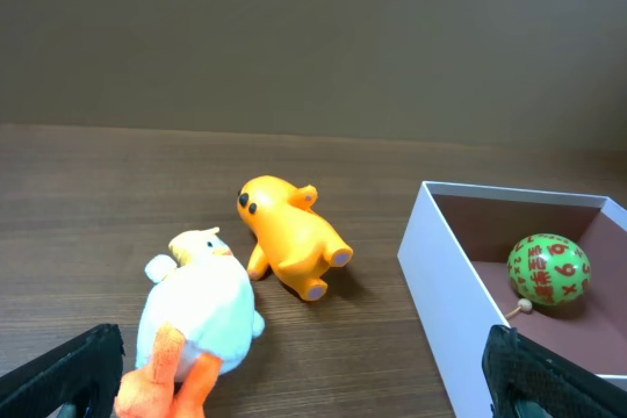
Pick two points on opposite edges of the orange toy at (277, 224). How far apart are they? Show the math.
Real size: about 13.0 cm
Edges: (251, 180), (321, 296)
Apparent size = sqrt((321 - 251)^2 + (296 - 180)^2) = 135 px
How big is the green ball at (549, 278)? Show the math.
Real size: about 6.3 cm
Edges: (549, 233), (549, 304)
Apparent size = 304 - 233 = 71 px
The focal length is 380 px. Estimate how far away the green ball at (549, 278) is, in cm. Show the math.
Distance from the camera = focal length * real size / apparent size = 380 * 6.3 / 71 = 33.7 cm
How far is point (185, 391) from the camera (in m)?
0.22
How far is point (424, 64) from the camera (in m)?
0.59
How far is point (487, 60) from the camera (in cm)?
60.2
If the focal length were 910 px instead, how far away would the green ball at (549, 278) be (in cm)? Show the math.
Distance from the camera = focal length * real size / apparent size = 910 * 6.3 / 71 = 80.7 cm
